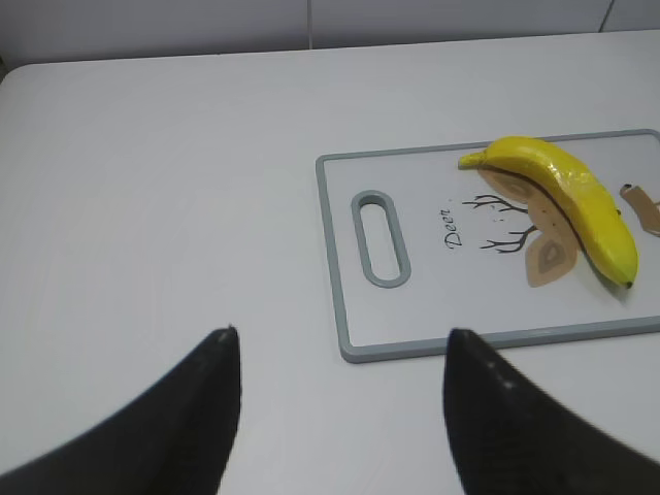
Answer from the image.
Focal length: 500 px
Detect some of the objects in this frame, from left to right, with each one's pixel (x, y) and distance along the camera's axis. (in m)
- white cutting board: [454, 282]; 0.411 m
- yellow banana: [591, 210]; 0.422 m

